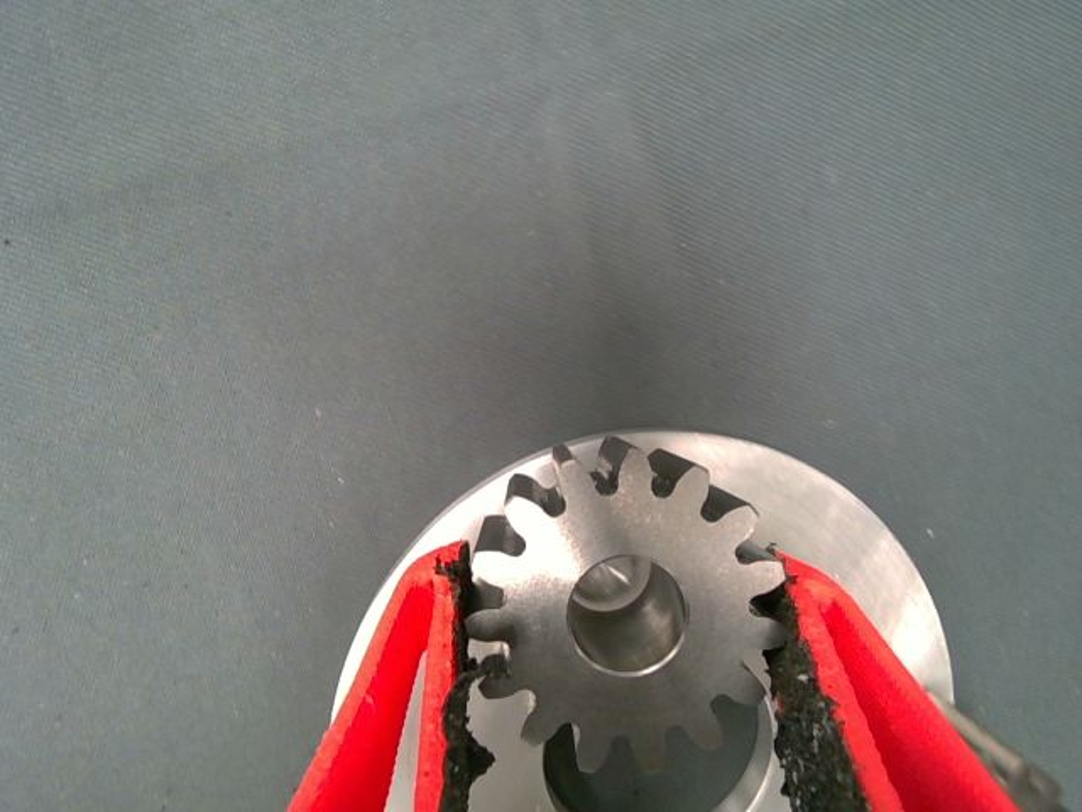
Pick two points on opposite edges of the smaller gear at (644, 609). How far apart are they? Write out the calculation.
Real size ≈ 3.8 cm
Edge pixels: (479, 590), (778, 626)
Apparent size = √((778 − 479)² + (626 − 590)²) = 301 px
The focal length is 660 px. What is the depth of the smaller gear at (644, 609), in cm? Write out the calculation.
Distance = focal length × real size ÷ apparent size = 660 × 3.8 ÷ 301 = 8.3 cm
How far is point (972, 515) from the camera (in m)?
0.157
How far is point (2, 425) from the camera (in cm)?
12.9
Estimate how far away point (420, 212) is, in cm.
13.5
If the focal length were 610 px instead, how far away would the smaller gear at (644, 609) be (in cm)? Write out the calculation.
Distance = focal length × real size ÷ apparent size = 610 × 3.8 ÷ 301 = 7.7 cm
